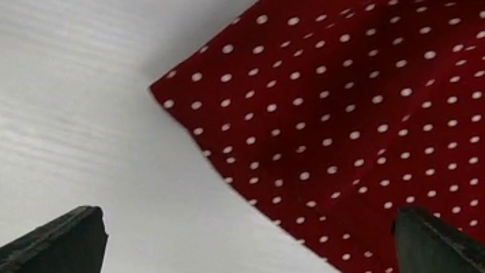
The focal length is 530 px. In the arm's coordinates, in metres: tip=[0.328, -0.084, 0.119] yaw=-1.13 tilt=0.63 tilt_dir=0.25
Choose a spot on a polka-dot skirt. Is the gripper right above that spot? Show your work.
Polka-dot skirt: pixel (478, 60)
Where the gripper would land: (227, 137)
Error right in the picture ≈ 0.116 m
Error up in the picture ≈ 0.031 m
Picture right, in the arm's axes = (cos(yaw), sin(yaw)) = (cos(-1.13), sin(-1.13)) = (0.427, -0.904)
Picture up, in the arm's axes = (-sin(yaw), cos(yaw)) = (0.904, 0.427)
Move = error right × picture right + error up × picture up = 0.116 × (0.427, -0.904) + 0.031 × (0.904, 0.427) = (0.078, -0.092) m
Goal = tip + move = (0.328, -0.084) + (0.078, -0.092) = (0.406, -0.176) m
Length of the move = √(0.078² + (-0.092)²) = 0.121 m
Lined up (within 0.02 m)? 0.121 ≥ 0.02, so no
